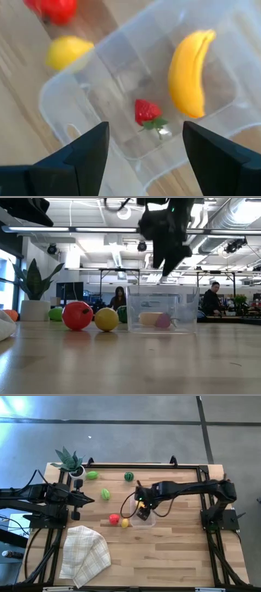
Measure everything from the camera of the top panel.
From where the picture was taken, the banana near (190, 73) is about 0.187 m away.
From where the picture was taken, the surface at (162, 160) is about 0.236 m away.
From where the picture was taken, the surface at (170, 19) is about 0.220 m away.
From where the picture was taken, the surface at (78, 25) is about 0.235 m away.
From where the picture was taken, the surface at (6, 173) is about 0.035 m away.
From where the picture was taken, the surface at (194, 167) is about 0.091 m away.
